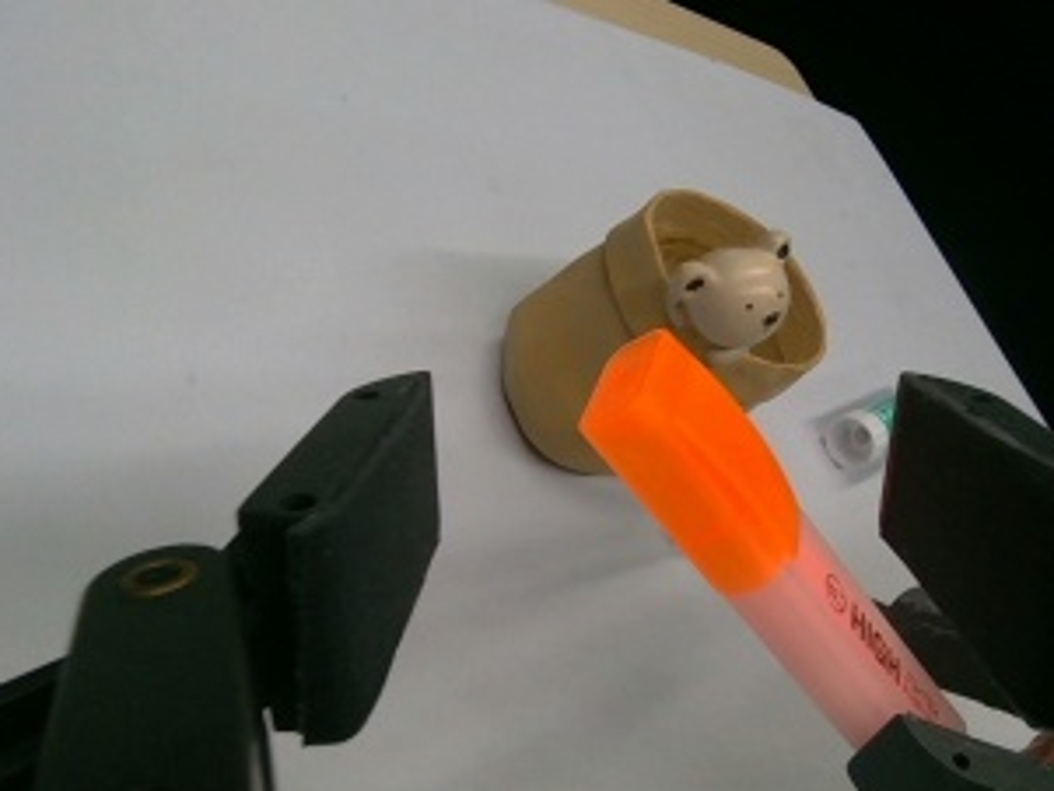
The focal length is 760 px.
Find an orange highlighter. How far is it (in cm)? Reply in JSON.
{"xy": [667, 428], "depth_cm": 11.4}
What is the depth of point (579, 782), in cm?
20.7
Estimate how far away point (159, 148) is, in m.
0.228
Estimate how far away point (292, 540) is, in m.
0.071
